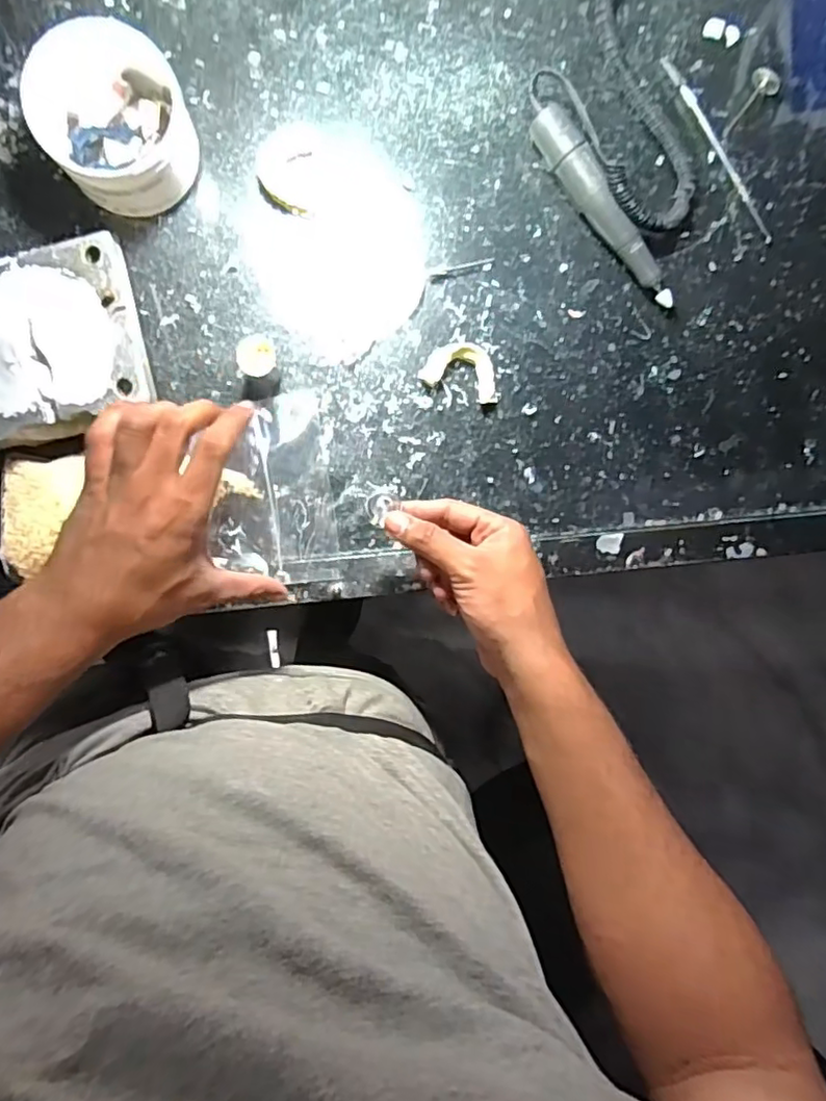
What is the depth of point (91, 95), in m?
0.39
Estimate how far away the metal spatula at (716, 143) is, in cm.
49.5
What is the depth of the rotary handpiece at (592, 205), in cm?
47.4
